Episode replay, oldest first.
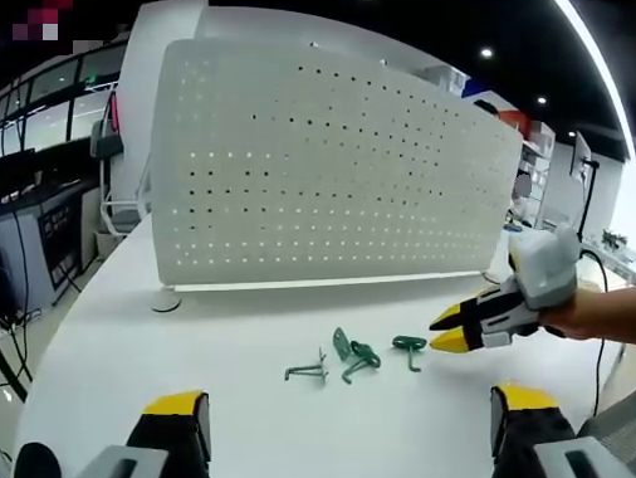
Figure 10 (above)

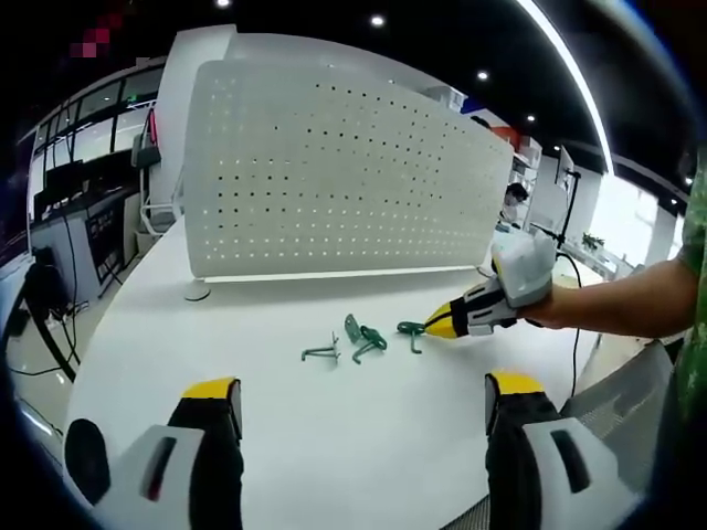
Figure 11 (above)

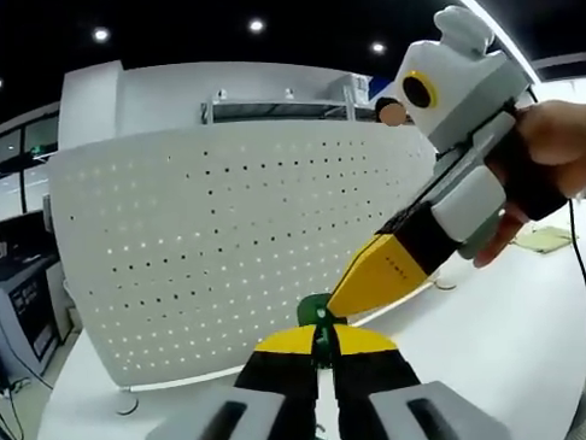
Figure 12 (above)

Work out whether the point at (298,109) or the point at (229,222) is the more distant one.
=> the point at (298,109)
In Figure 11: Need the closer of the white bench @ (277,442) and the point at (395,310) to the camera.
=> the white bench @ (277,442)
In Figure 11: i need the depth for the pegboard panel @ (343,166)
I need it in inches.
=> 13.8 inches
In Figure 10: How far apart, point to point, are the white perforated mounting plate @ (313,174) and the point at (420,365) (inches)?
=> 11.5 inches
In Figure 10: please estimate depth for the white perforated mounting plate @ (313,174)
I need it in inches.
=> 14.7 inches
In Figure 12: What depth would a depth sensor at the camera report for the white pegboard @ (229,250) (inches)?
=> 13.3 inches
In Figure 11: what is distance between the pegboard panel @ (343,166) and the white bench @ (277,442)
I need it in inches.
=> 14.9 inches
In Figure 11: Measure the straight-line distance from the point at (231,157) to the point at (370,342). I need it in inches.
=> 12.9 inches
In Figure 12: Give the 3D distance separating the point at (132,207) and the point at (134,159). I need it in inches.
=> 2.4 inches
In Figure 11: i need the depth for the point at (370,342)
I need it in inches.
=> 11.4 inches
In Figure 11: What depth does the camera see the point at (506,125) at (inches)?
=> 130.1 inches
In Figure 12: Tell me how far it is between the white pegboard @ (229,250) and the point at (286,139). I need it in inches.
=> 6.9 inches
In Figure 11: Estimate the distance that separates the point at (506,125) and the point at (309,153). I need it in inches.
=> 198.7 inches
